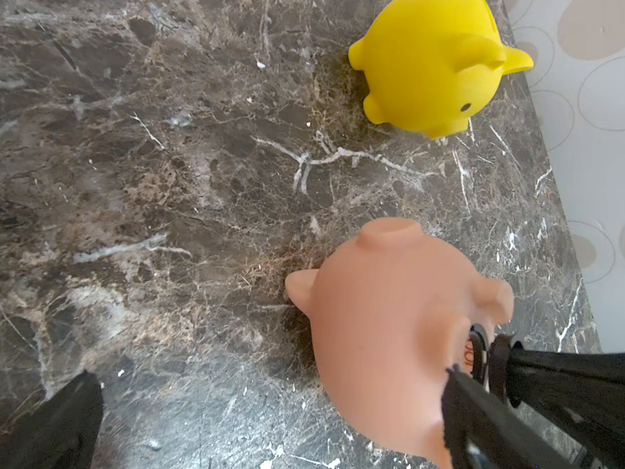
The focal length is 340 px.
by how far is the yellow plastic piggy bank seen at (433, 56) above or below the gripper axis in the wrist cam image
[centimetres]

up 6.1 centimeters

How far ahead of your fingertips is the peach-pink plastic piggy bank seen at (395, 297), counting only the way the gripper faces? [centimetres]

6.6 centimeters

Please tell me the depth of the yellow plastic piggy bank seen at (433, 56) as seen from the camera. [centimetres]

25.6 centimeters

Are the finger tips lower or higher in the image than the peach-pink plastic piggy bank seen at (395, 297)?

lower

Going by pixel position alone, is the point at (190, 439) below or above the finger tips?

below

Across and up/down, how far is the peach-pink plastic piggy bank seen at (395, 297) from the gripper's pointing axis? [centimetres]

right 6.1 centimeters and down 2.8 centimeters

